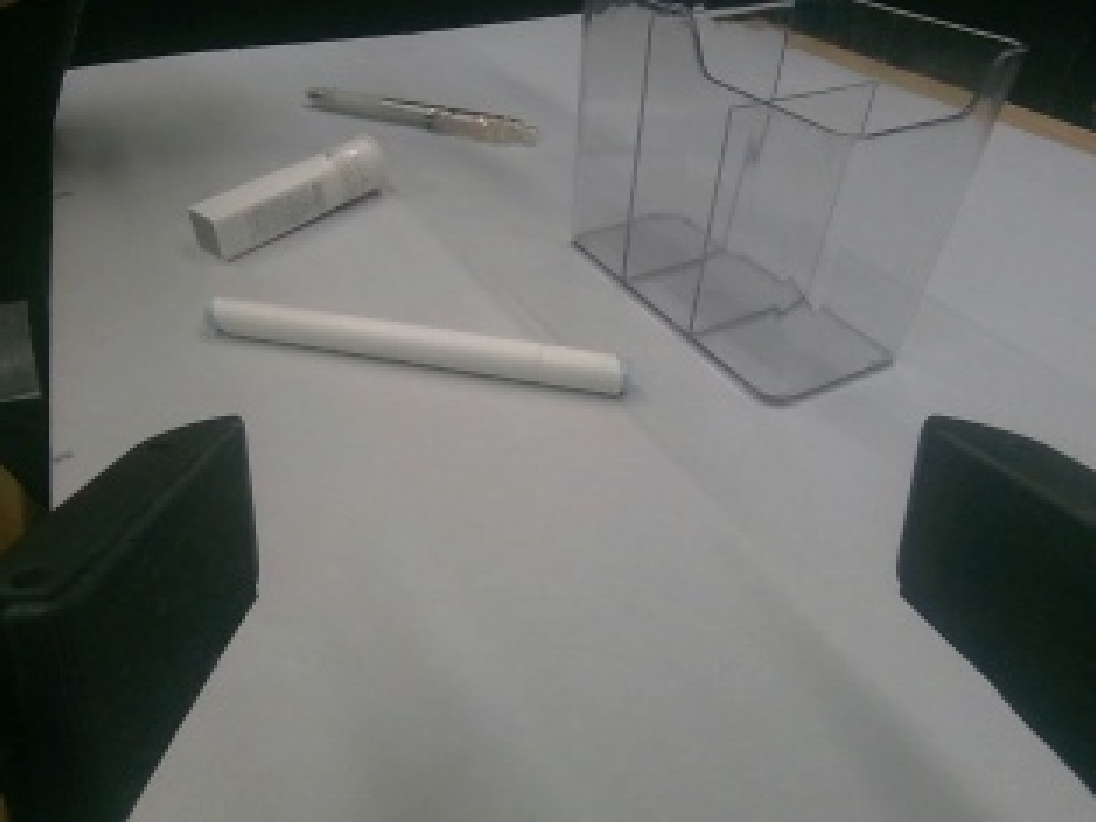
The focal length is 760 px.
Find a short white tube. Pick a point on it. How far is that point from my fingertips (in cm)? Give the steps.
Where the fingertips would meet: at (557, 446), depth ≈ 11.2 cm
Short white tube: at (285, 194), depth ≈ 31.7 cm
Forward = object depth − fingertip depth = 31.7 − 11.2 = 20.5 cm
Right of the fingertips ≈ -9.7 cm
Down from the fingertips ≈ -9.3 cm
Distance = √(forward² + right² + down²) = √(20.5² + (-9.7)² + (-9.3)²) = 24.5 cm
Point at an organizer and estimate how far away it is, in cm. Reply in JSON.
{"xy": [786, 190], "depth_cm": 20.6}
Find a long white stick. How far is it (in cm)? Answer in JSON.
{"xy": [418, 348], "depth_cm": 25.0}
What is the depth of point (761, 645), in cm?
17.5
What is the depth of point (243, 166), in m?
0.382
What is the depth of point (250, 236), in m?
0.311
